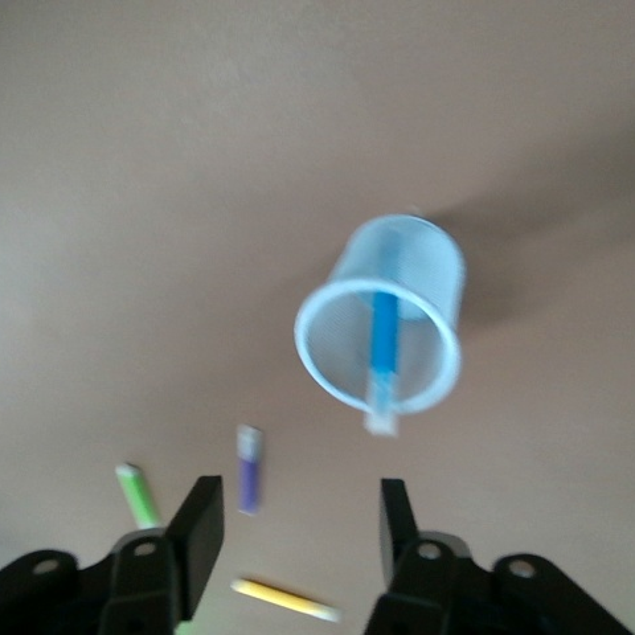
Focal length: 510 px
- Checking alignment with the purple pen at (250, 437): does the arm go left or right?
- left
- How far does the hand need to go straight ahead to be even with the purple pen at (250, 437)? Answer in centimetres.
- 33 cm
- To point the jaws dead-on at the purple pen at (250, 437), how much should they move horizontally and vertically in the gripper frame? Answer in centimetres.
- 7 cm to the left, 10 cm down
